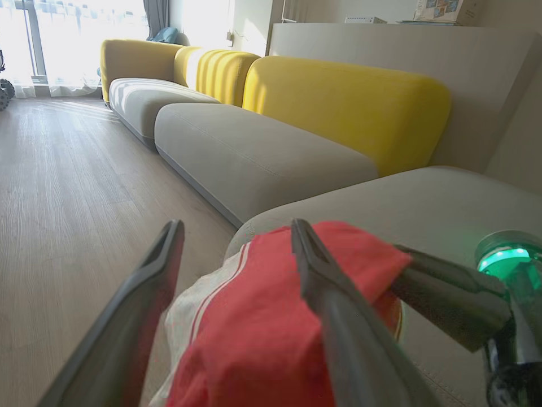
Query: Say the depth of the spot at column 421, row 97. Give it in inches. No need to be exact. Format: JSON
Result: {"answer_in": 43}
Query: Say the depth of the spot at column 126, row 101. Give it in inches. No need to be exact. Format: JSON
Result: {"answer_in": 77}
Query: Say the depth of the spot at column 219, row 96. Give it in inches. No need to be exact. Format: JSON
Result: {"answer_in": 80}
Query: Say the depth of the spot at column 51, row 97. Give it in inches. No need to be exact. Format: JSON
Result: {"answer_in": 114}
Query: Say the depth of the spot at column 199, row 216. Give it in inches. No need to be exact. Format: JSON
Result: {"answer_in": 47}
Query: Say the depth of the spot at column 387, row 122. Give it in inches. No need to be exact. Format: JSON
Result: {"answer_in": 45}
